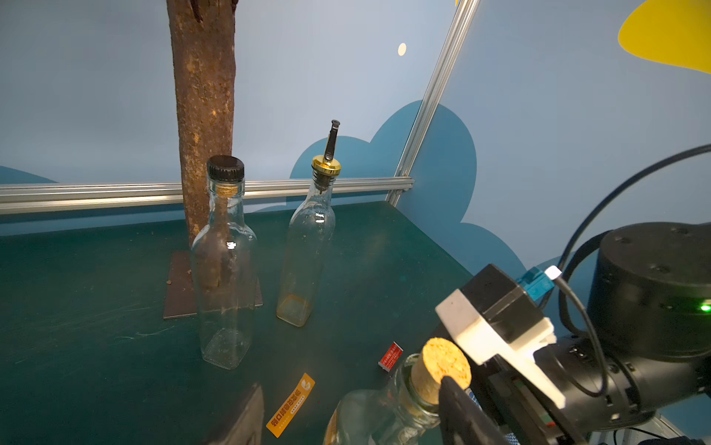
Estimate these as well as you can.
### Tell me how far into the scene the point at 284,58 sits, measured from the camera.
about 19.4 in

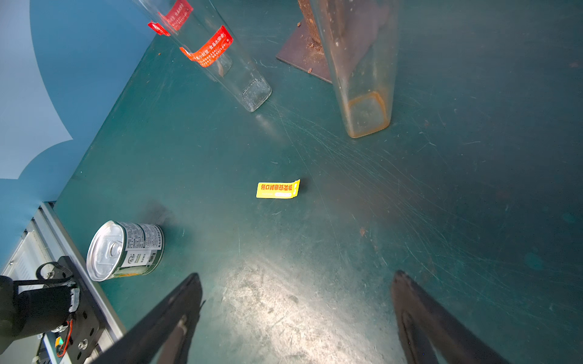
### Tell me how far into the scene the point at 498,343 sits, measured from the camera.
about 6.9 in

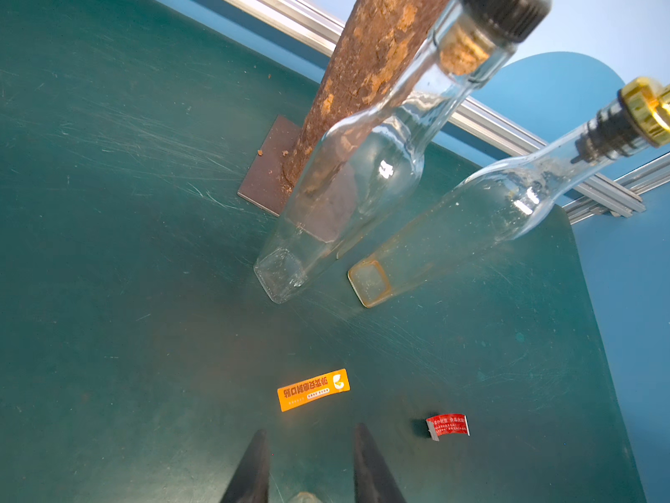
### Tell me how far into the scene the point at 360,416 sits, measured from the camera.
about 11.7 in

